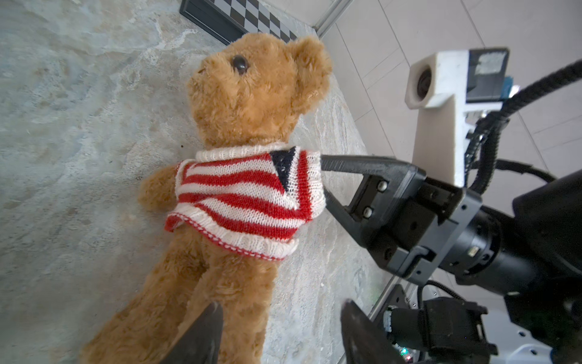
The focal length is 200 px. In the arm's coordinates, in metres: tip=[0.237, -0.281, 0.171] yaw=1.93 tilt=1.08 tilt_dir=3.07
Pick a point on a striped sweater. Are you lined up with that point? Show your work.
Striped sweater: at (249, 192)
Spot straight below the gripper: (230, 310)
Gap right in the picture: about -0.004 m
Gap up in the picture: about 0.069 m
Picture right, in the arm's axes = (cos(yaw), sin(yaw)) = (cos(1.93), sin(1.93)) = (-0.352, 0.936)
Picture up, in the arm's axes = (-sin(yaw), cos(yaw)) = (-0.936, -0.352)
Move = gap right * picture right + gap up * picture up = -0.004 * (-0.352, 0.936) + 0.069 * (-0.936, -0.352) = (-0.063, -0.028) m
New position = tip + move = (0.237, -0.281) + (-0.063, -0.028) = (0.174, -0.309) m
Distance to move = sqrt((-0.063)^2 + (-0.028)^2) = 0.069 m
Lined up (within 0.02 m)? 0.069 >= 0.02, so no
